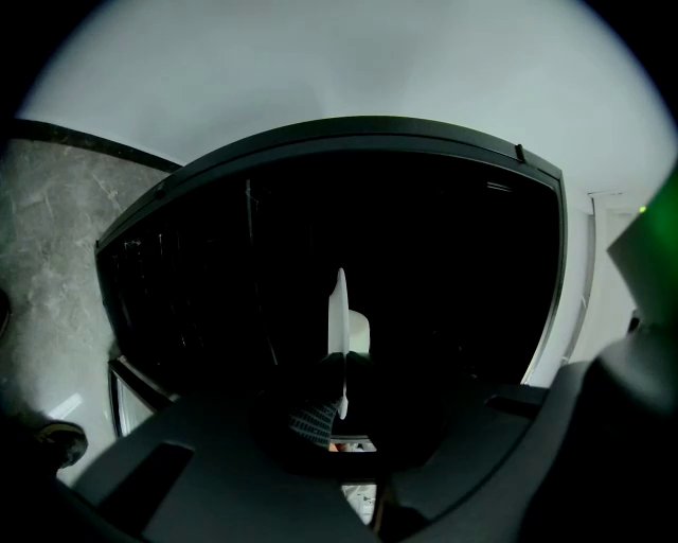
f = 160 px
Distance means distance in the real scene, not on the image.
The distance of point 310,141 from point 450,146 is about 0.110 metres.
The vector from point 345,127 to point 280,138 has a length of 0.052 metres.
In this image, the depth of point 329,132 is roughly 0.097 metres.
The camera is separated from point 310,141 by 0.100 metres.
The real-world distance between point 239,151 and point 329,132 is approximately 0.079 metres.
